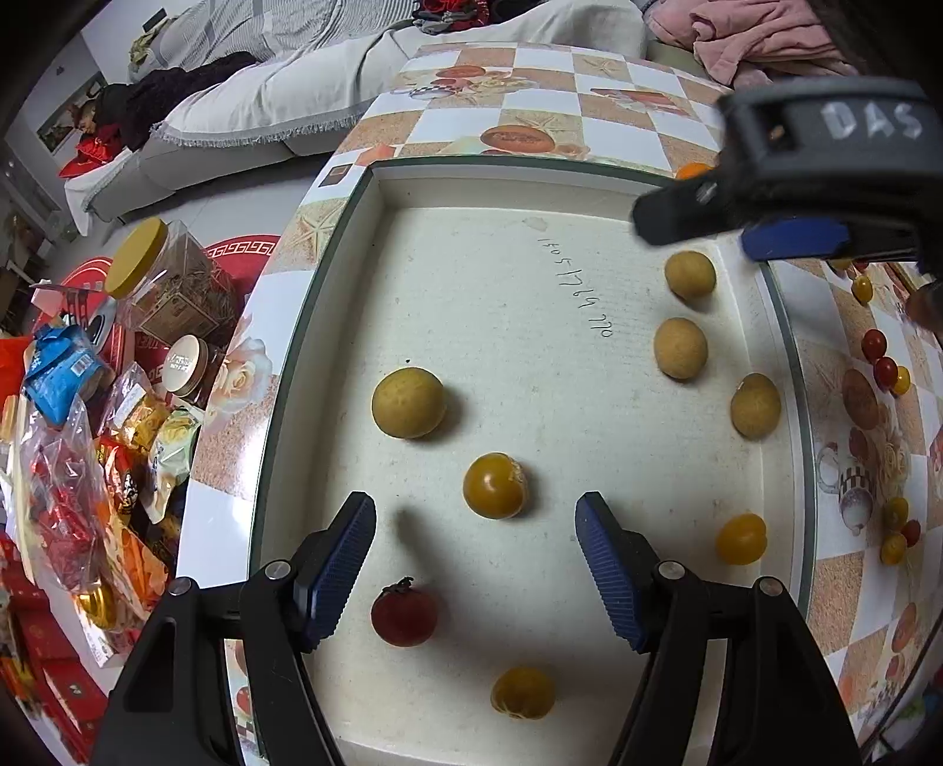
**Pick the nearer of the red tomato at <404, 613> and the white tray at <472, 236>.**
The red tomato.

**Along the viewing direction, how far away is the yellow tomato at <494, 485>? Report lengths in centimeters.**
~11.5 cm.

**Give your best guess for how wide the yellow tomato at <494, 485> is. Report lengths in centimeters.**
~2.1 cm.

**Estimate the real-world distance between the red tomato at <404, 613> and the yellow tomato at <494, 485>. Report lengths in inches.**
~2.1 in.

